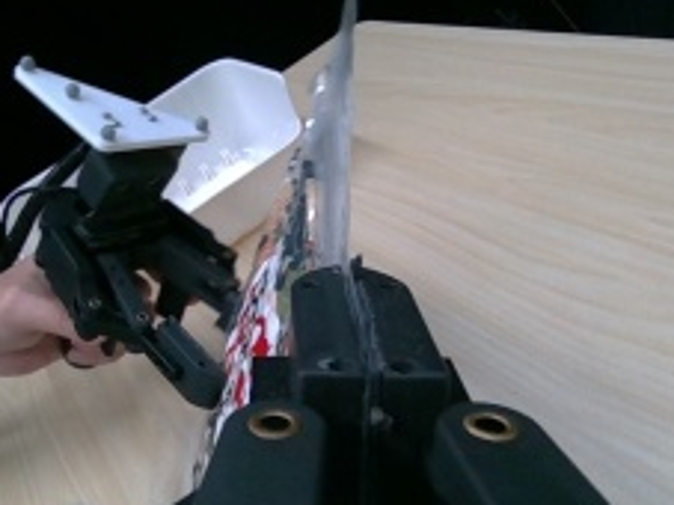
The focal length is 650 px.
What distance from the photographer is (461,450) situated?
6.6cm

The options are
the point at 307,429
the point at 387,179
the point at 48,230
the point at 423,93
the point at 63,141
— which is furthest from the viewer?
the point at 63,141

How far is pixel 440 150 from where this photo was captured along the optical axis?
506 millimetres

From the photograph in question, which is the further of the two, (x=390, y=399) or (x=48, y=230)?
(x=48, y=230)

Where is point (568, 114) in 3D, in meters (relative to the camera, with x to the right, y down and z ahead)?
(0.163, -0.098, 0.479)

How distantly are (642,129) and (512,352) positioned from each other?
0.195m

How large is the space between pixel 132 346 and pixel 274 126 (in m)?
0.326

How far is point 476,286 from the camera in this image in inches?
14.99

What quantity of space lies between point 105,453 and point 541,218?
0.304 meters

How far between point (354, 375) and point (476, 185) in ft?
1.290

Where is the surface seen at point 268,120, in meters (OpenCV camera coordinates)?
(-0.062, -0.118, 0.576)

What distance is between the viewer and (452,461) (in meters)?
0.066

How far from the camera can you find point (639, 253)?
1.172 feet

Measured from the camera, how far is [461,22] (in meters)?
1.584

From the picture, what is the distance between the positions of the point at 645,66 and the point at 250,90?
0.308 meters

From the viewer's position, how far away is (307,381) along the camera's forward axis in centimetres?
7.7

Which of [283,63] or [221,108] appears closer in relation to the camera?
[221,108]

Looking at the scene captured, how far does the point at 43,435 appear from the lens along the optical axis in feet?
1.378

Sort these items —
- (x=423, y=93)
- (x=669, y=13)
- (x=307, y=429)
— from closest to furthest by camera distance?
(x=307, y=429)
(x=423, y=93)
(x=669, y=13)

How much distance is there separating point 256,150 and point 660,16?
3.667 ft

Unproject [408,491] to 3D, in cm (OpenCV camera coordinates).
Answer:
(0.9, 2.9, 7.9)

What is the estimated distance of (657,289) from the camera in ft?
1.100

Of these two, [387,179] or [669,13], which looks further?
[669,13]
